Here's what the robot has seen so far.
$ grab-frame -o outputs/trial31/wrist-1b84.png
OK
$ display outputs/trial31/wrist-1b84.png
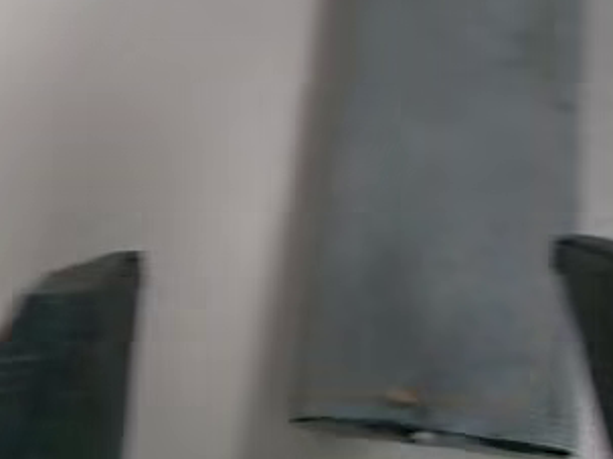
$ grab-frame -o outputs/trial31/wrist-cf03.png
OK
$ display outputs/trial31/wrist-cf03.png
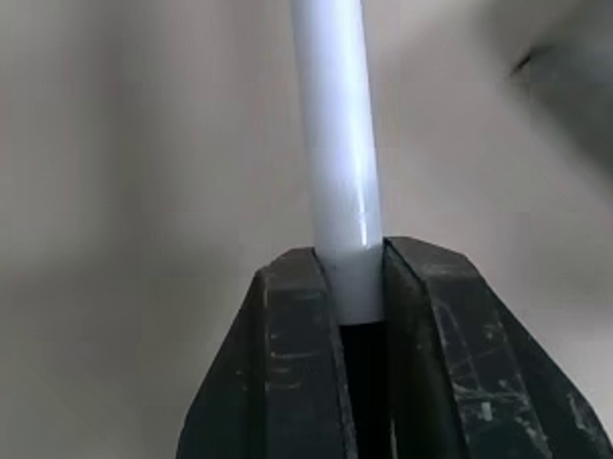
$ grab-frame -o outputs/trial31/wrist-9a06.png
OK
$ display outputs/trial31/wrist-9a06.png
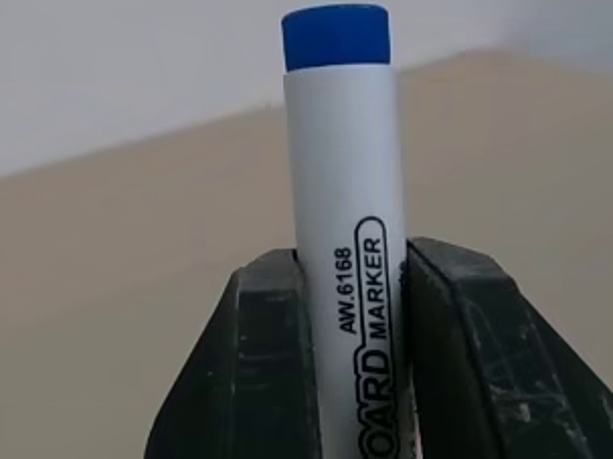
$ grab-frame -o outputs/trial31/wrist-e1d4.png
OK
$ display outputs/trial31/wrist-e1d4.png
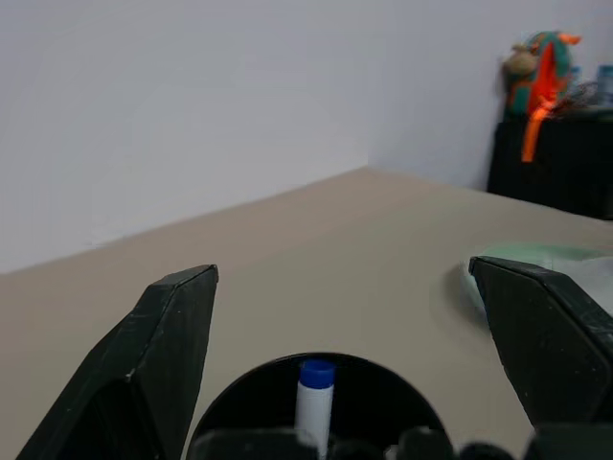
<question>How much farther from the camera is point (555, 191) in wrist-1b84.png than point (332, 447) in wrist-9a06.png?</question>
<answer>78 mm.</answer>
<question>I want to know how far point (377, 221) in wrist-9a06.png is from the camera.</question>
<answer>About 95 mm.</answer>
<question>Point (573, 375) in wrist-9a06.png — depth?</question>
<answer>About 70 mm.</answer>
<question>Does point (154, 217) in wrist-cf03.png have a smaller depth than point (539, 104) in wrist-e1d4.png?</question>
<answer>Yep.</answer>
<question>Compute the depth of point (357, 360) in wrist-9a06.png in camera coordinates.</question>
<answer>About 95 mm.</answer>
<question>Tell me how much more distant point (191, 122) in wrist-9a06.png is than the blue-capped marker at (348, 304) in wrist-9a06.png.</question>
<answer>About 539 mm.</answer>
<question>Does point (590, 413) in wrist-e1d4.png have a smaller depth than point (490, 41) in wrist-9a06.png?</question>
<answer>Yep.</answer>
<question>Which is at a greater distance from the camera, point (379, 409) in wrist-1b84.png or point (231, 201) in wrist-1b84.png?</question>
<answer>Point (231, 201) in wrist-1b84.png.</answer>
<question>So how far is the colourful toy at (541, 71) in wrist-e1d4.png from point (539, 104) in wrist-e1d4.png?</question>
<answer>About 88 mm.</answer>
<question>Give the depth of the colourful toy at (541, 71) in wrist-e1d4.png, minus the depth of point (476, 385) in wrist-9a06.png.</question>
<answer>943 mm.</answer>
